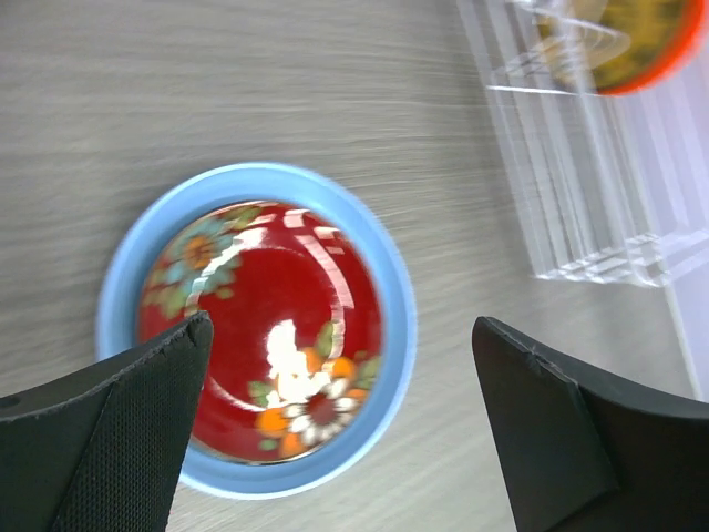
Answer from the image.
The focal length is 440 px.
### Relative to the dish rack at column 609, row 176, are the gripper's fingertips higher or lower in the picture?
Lower

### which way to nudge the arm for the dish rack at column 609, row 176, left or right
right

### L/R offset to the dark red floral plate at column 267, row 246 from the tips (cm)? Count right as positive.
-5.1

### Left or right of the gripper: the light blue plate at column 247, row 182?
left

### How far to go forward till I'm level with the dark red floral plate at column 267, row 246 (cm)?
10.5

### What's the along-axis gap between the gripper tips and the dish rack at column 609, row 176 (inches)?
7.3

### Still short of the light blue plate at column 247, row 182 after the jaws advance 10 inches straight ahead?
No

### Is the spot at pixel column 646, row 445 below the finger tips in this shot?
Yes

